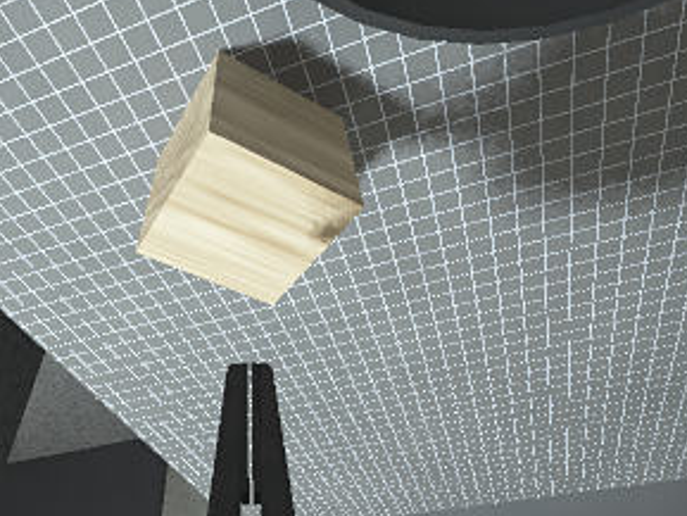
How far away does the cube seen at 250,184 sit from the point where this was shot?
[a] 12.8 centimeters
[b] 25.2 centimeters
a

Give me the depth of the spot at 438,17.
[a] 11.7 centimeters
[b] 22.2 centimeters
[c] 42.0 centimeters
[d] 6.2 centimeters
a

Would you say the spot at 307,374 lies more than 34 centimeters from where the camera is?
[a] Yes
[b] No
b

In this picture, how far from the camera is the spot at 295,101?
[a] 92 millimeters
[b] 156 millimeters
b

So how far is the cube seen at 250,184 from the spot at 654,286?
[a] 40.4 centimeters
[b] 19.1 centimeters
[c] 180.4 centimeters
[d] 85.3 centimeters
b

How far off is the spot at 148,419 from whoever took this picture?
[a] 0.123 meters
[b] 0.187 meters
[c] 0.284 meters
c

